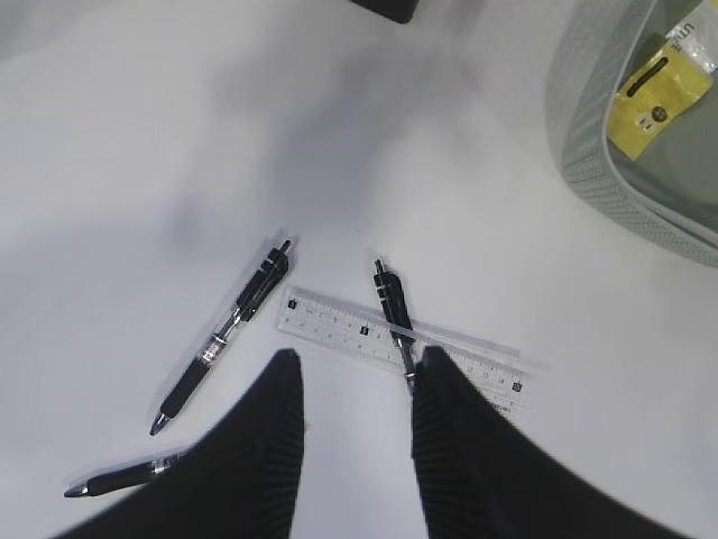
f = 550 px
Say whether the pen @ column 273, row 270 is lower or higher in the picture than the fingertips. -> higher
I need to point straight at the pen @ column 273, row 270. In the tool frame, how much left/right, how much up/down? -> 4.9 centimetres left, 8.4 centimetres down
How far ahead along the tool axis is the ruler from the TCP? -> 20.3 centimetres
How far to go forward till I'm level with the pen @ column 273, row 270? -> 21.5 centimetres
